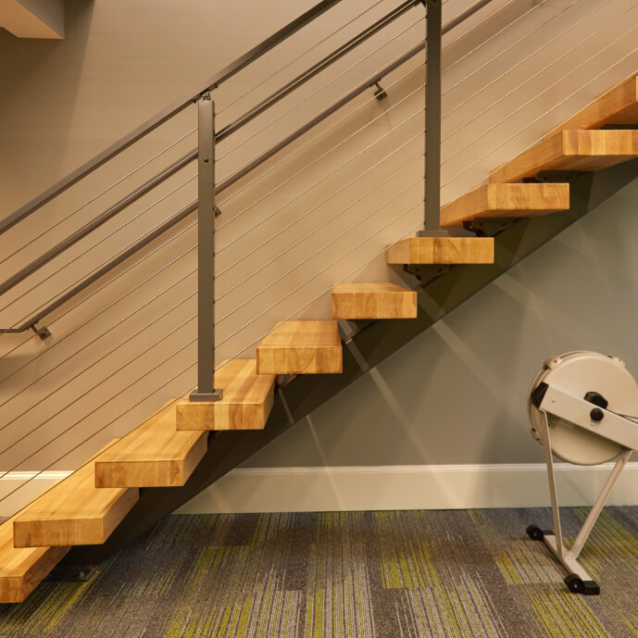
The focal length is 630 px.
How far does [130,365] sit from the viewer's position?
2926 mm

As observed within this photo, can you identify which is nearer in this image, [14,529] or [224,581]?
[14,529]

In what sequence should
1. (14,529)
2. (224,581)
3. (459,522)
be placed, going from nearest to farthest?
1. (14,529)
2. (224,581)
3. (459,522)

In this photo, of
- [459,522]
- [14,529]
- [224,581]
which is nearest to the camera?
[14,529]

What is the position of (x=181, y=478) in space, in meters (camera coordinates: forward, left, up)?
(1.85, 0.40, -0.47)

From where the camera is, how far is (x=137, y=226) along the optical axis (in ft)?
9.50

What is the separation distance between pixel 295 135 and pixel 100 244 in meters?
1.03

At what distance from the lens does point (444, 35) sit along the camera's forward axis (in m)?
2.90

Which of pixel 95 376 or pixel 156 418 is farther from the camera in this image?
pixel 95 376

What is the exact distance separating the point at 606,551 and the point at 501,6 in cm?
242

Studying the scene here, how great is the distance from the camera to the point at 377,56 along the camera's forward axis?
2882mm

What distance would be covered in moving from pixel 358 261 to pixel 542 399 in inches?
41.1

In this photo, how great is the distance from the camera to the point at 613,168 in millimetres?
2408

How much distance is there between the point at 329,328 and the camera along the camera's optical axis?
8.04ft

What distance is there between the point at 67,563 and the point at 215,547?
0.56 metres

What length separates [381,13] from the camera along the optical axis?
2.86 m

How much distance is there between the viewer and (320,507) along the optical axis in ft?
9.64

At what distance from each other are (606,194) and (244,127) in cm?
158

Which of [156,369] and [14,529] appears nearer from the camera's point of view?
[14,529]

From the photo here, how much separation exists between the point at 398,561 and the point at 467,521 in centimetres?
52

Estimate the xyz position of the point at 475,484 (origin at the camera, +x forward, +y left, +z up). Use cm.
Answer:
(295, -74, -78)

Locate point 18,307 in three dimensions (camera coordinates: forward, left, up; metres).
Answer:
(2.90, 1.38, 0.05)

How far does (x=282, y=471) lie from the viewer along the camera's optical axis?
2.94 metres
